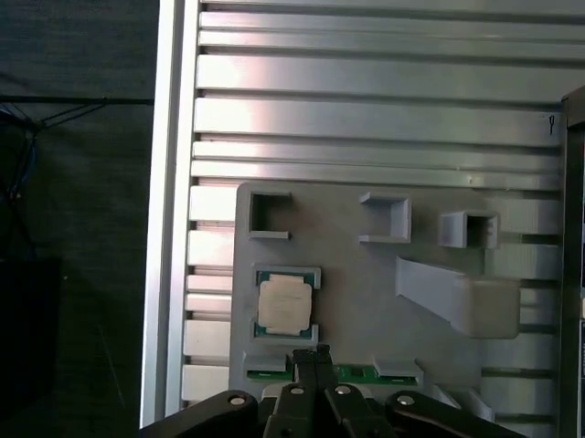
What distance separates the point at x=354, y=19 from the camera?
Approximately 0.327 m
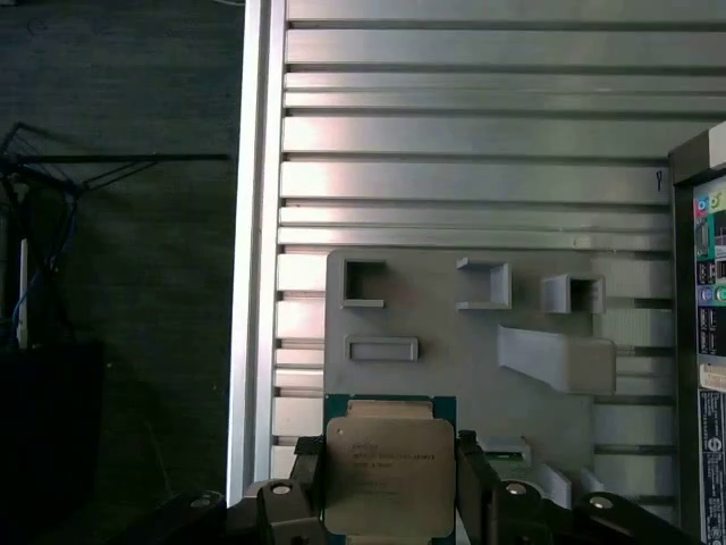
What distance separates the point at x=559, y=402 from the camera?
Approximately 0.361 m
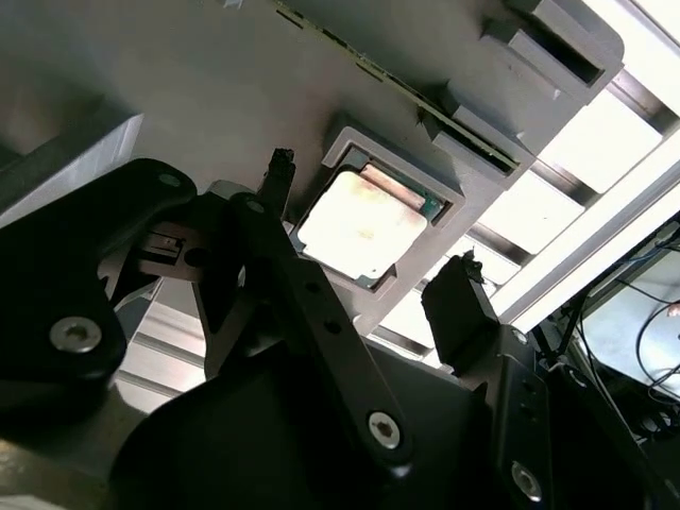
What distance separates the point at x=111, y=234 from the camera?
Approximately 0.079 m
